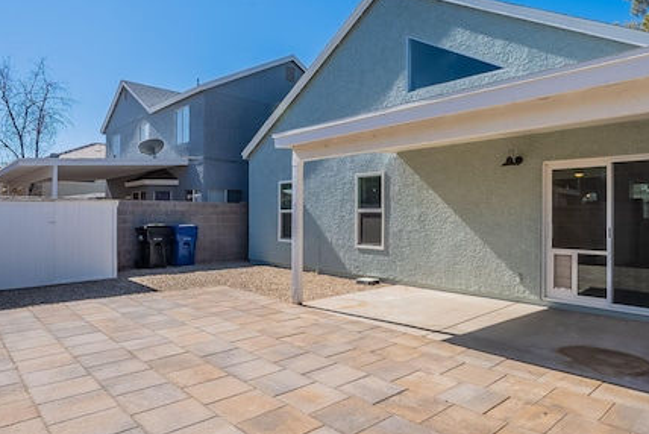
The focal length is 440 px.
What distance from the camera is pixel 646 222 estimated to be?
5886 millimetres

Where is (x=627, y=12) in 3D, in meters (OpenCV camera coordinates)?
(11.57, -7.81, 15.46)

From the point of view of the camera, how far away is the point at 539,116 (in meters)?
4.45

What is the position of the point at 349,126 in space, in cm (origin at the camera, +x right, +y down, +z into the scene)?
(40, -135, 653)

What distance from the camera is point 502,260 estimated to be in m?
7.32

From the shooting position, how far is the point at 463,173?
7908mm

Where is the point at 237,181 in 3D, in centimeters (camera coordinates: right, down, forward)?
(-308, -130, 1635)

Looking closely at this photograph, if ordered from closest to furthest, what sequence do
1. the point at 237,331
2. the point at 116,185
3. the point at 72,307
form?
1. the point at 237,331
2. the point at 72,307
3. the point at 116,185

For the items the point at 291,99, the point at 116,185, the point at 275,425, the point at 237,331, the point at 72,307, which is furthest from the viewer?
the point at 116,185

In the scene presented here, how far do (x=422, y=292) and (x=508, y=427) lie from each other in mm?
5285

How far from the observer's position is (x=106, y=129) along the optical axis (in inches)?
948

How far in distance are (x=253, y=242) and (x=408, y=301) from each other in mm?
7171

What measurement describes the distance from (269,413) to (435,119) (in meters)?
3.85

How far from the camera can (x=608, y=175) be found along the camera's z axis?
6156 millimetres

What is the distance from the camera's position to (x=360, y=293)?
8.48 meters

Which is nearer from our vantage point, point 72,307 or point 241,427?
point 241,427

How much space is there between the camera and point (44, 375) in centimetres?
458

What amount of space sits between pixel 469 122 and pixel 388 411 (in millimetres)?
3427

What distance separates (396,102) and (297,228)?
3663 mm

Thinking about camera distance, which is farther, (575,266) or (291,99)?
(291,99)

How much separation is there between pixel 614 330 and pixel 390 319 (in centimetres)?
304

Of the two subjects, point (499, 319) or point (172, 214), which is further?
point (172, 214)

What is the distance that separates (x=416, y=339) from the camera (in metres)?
5.39
